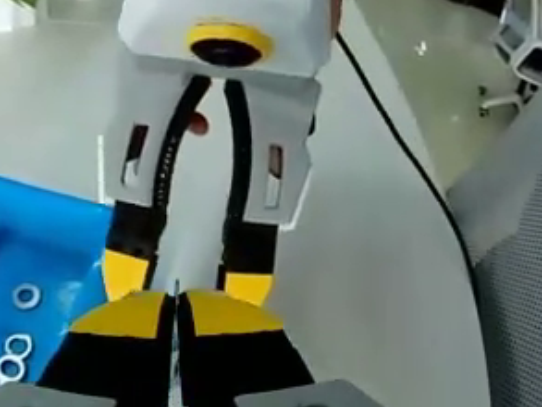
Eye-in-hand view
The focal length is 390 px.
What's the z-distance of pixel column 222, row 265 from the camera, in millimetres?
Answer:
167 mm
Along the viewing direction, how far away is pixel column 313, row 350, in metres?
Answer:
0.234 m
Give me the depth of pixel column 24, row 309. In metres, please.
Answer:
0.205 m
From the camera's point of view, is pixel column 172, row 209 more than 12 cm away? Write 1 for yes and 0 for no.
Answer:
1
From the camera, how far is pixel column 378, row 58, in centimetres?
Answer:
56.6 cm
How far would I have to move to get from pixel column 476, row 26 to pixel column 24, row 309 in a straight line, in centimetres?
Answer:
481.5 cm
